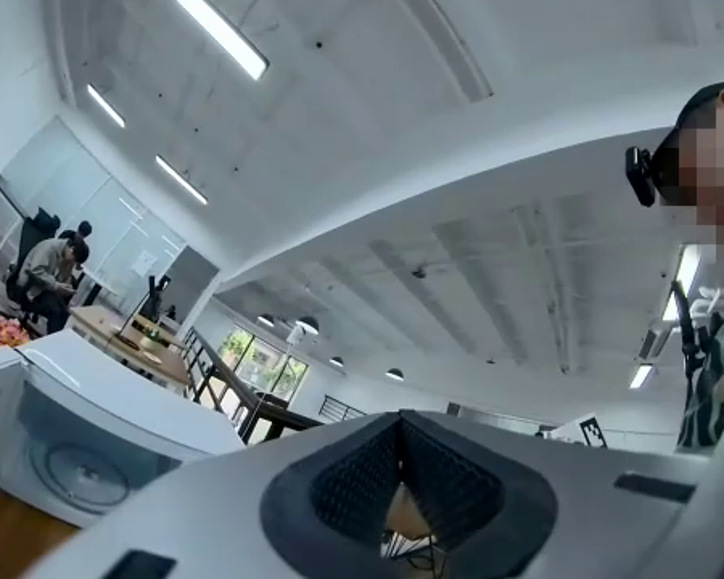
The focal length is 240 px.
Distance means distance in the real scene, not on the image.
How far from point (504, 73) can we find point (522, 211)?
1.313 meters

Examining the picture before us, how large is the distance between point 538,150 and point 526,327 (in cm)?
421.5

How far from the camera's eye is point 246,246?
5296 millimetres

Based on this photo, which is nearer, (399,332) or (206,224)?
(206,224)

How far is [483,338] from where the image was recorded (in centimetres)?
534.6

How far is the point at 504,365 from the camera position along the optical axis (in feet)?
17.963

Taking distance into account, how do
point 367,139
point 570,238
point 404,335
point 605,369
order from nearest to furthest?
1. point 570,238
2. point 367,139
3. point 605,369
4. point 404,335

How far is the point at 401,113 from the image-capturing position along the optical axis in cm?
211.9

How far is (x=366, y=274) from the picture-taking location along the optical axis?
485.1cm

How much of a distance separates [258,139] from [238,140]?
17.99 inches

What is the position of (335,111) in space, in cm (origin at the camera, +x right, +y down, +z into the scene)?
(-34.4, -200.0, 240.4)

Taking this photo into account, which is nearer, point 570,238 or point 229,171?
point 570,238

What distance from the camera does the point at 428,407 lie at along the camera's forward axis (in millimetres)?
6271

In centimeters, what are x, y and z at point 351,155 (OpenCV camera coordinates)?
(-16.0, -168.2, 283.5)

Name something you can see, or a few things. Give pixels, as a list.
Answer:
- microwave [86, 436]

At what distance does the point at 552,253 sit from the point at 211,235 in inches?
235.63

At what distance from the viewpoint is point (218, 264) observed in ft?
15.974

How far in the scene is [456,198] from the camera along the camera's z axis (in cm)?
102.4
